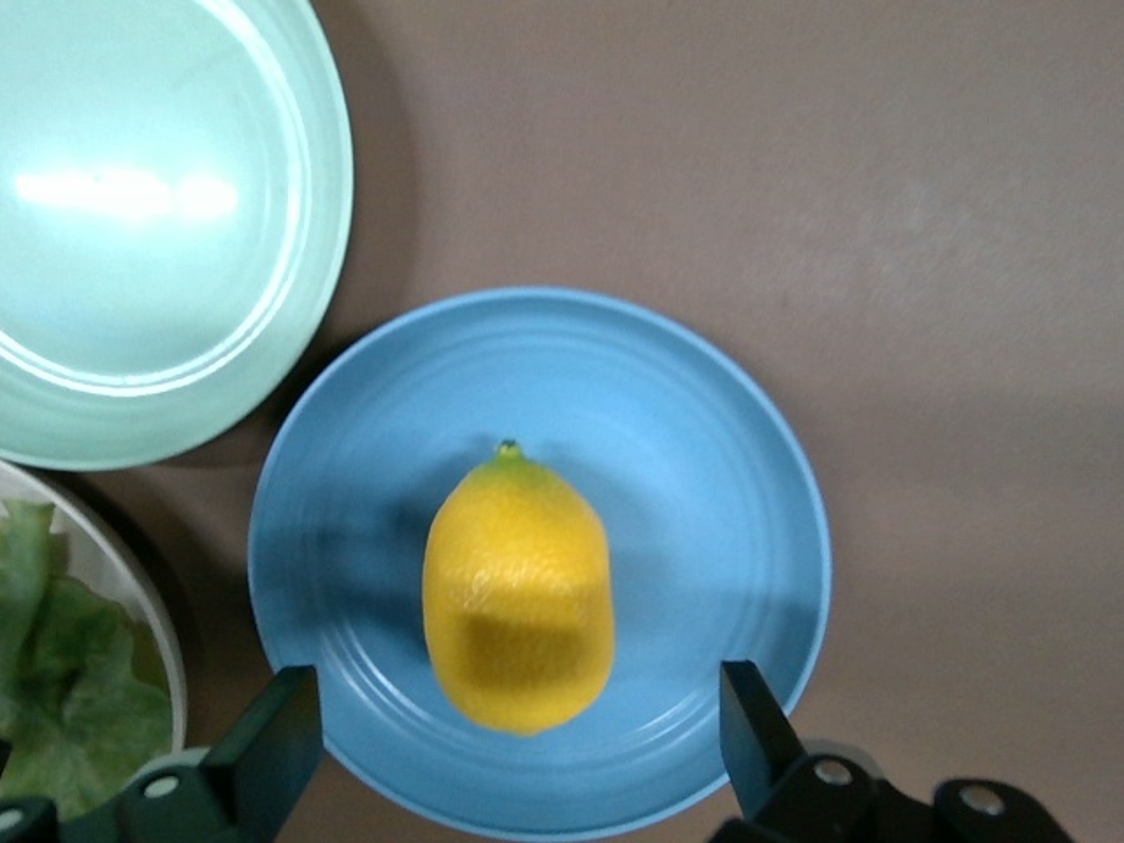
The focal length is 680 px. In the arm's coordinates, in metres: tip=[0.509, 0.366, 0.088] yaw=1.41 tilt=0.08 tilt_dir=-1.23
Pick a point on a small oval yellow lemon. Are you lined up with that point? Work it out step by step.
Small oval yellow lemon: pixel (518, 589)
Where the gripper would land: (534, 621)
Offset right in the picture ≈ -0.005 m
Offset up in the picture ≈ 0.009 m
Picture right, in the arm's axes = (cos(yaw), sin(yaw)) = (cos(1.41), sin(1.41)) = (0.160, 0.987)
Picture up, in the arm's axes = (-sin(yaw), cos(yaw)) = (-0.987, 0.160)
Move = offset right × picture right + offset up × picture up = -0.005 × (0.160, 0.987) + 0.009 × (-0.987, 0.160) = (-0.010, -0.003) m
New position = tip + move = (0.509, 0.366) + (-0.010, -0.003) = (0.499, 0.363) m
Length of the move = √((-0.010)² + (-0.003)²) = 0.010 m
Lined up (within 0.02 m)? 0.010 < 0.02, so yes
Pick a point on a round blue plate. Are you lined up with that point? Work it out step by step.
Round blue plate: pixel (703, 457)
Where the gripper would land: (534, 621)
Offset right in the picture ≈ 0.053 m
Offset up in the picture ≈ 0.036 m
Picture right, in the arm's axes = (cos(yaw), sin(yaw)) = (cos(1.41), sin(1.41)) = (0.160, 0.987)
Picture up, in the arm's axes = (-sin(yaw), cos(yaw)) = (-0.987, 0.160)
Move = offset right × picture right + offset up × picture up = 0.053 × (0.160, 0.987) + 0.036 × (-0.987, 0.160) = (-0.027, 0.058) m
New position = tip + move = (0.509, 0.366) + (-0.027, 0.058) = (0.482, 0.424) m
Length of the move = √((-0.027)² + 0.058²) = 0.064 m
Lined up (within 0.02 m)? 0.064 ≥ 0.02, so no
